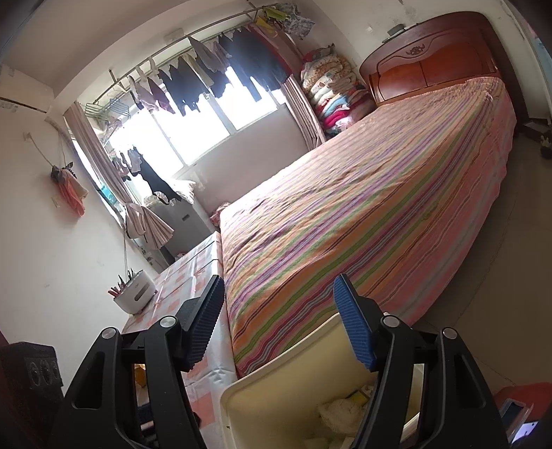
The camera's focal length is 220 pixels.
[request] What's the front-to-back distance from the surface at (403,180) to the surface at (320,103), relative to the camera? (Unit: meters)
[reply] 1.98 m.
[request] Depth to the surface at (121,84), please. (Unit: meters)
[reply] 1.61 m.
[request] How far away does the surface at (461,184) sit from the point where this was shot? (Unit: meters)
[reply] 0.44 m.
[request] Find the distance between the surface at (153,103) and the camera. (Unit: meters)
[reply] 1.76 m.
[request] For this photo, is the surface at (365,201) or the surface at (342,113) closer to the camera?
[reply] The surface at (365,201).
